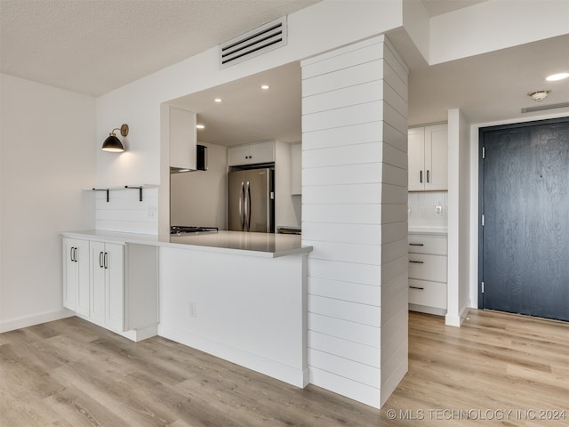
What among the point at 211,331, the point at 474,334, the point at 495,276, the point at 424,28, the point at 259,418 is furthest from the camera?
the point at 495,276

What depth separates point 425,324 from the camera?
137 inches

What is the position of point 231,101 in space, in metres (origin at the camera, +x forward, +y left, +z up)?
(3.15, 0.48, 1.01)

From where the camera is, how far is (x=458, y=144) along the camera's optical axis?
11.2 ft

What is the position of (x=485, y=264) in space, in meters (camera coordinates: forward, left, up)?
(4.00, -2.30, -0.58)

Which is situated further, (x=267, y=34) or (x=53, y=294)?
(x=53, y=294)

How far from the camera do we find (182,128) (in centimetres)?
341

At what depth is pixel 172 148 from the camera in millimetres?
3316

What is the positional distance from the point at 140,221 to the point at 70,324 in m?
1.24

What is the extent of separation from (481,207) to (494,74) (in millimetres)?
1908

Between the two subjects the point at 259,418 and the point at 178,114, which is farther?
the point at 178,114

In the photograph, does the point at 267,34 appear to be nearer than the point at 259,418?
No

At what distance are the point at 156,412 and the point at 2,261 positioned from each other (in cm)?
237

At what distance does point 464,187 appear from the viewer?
372cm

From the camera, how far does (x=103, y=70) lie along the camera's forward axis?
318 centimetres

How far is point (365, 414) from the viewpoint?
1.93 m

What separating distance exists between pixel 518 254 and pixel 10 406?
456 centimetres

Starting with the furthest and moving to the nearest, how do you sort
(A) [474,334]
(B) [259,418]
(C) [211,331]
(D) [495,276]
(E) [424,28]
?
(D) [495,276]
(A) [474,334]
(C) [211,331]
(E) [424,28]
(B) [259,418]

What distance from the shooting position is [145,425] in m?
1.83

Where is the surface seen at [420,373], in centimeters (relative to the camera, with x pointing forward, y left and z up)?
(243, -94, -111)

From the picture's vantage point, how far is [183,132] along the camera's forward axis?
11.2 feet

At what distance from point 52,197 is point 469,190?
4.54 meters

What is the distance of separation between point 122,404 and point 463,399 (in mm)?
2019
